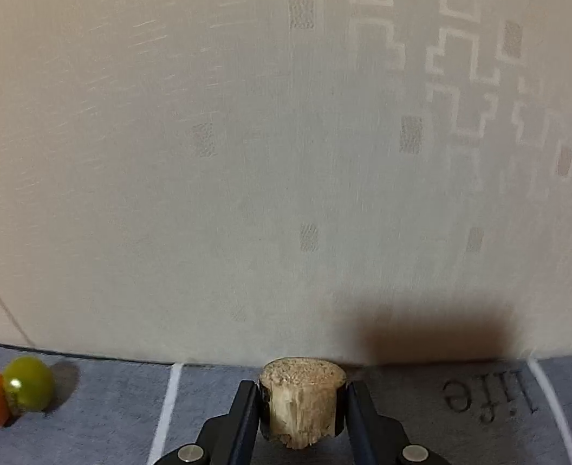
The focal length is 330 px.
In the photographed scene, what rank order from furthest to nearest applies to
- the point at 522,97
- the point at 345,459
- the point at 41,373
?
the point at 41,373, the point at 345,459, the point at 522,97

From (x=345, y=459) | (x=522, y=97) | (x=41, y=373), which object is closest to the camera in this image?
(x=522, y=97)

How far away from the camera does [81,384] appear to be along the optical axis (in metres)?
0.163

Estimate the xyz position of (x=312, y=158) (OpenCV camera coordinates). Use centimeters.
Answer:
(0.9, -2.7, 12.0)

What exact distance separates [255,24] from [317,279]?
0.109m

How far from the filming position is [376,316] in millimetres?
157

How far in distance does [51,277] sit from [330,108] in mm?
171

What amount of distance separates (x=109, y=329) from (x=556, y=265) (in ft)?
0.847

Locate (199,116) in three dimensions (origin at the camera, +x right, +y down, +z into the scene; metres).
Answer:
(-0.031, -0.043, 0.113)

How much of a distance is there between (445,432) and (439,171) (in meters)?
0.116

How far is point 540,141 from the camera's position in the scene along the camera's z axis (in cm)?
10.4

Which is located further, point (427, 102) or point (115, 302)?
point (115, 302)

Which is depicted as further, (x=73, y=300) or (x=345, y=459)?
(x=73, y=300)

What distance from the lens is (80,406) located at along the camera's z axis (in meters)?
0.149

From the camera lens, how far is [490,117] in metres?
0.104

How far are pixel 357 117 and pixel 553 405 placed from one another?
0.172 metres

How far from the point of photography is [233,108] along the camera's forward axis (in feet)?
0.367

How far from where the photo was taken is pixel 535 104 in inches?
3.83

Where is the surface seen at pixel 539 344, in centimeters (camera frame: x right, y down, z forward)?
(15.6, 6.0, 15.2)

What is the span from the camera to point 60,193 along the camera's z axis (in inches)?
5.13

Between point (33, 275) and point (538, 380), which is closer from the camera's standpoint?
point (538, 380)

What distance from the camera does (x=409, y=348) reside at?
16.7 centimetres

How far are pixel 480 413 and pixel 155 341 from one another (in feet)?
0.599
